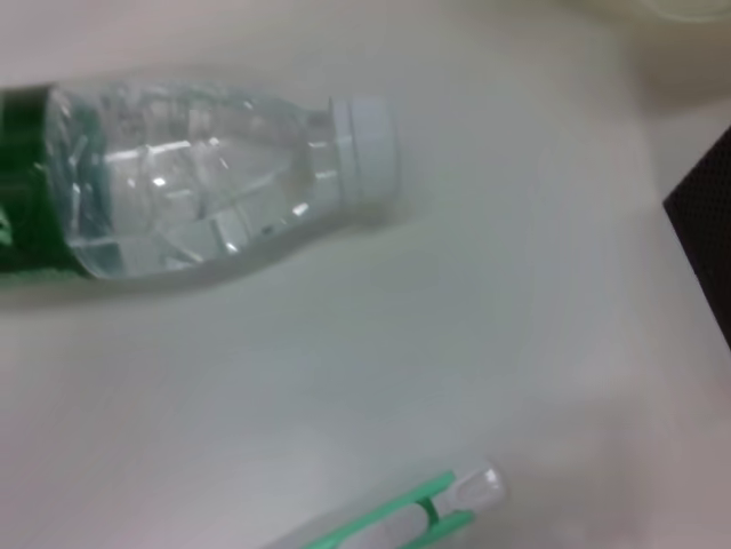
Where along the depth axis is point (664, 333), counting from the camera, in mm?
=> 227 millimeters
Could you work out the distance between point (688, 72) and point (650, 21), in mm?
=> 26 millimeters
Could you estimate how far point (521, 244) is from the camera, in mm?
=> 239 millimeters
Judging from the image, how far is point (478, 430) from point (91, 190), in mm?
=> 139 millimeters
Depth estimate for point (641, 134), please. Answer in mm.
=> 251 millimeters
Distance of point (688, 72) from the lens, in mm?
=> 259 millimeters
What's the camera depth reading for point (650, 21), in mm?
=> 266 millimeters
